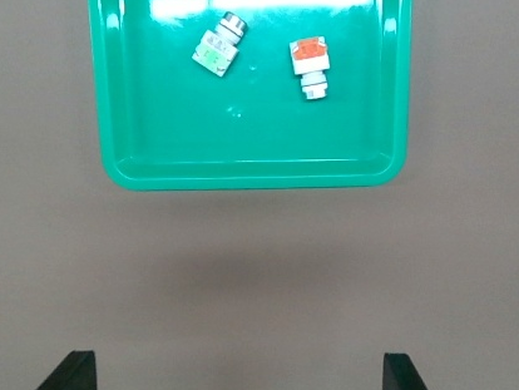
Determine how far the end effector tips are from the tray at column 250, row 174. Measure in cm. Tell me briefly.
37.8 cm away.

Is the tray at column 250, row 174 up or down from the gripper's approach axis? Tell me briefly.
Shift up.

